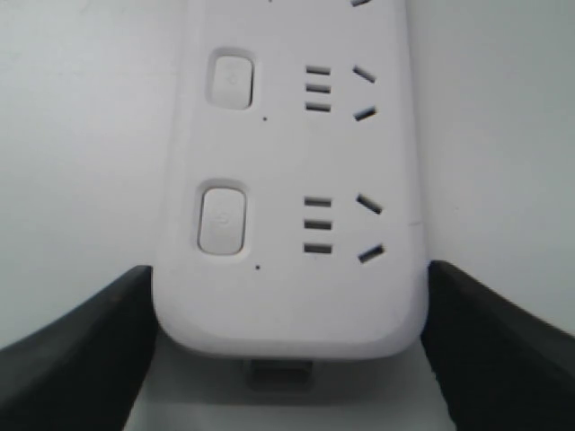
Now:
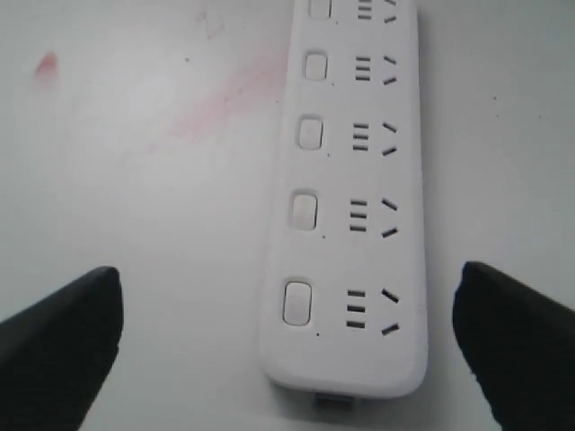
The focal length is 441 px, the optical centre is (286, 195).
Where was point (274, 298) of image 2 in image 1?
[184, 213]
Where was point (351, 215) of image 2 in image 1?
[307, 88]
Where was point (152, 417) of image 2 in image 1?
out of view
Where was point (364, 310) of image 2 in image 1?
[330, 226]
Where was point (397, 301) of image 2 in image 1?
[380, 211]
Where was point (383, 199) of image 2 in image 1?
[354, 67]
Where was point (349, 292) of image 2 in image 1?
[306, 200]
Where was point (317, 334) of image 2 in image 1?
[256, 267]
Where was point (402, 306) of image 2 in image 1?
[388, 219]
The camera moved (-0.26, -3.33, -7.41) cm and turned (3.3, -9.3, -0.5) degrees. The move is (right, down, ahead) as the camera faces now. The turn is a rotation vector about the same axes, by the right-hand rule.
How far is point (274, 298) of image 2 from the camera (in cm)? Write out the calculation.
Match in image 1: (184, 213)
Lens distortion: small
Without the rotation = (184, 213) rotated by (-3.3, 9.3, 0.5) degrees = (257, 237)
Disparity in y = 237 − 298 = -61 px
Pixels from centre = 237 − 195 = 42 px
Depth = (focal length × move down − pixels from centre × move ahead) ÷ disparity = (441 × (-3.33) − 42 × (-7.41)) ÷ (-61) = (-1468.53 − (-311.22)) ÷ (-61) = -1157.31 ÷ (-61) = 19.0 cm
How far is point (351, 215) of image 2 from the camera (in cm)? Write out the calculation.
Match in image 1: (307, 88)
Lens distortion: small
Without the rotation = (307, 88) rotated by (-3.3, 9.3, 0.5) degrees = (380, 113)
Disparity in y = 113 − 215 = -102 px
Pixels from centre = 113 − 195 = -82 px
Depth = (focal length × move down − pixels from centre × move ahead) ÷ disparity = (441 × (-3.33) − (-82) × (-7.41)) ÷ (-102) = (-1468.53 − 607.62) ÷ (-102) = -2076.15 ÷ (-102) = 20.4 cm
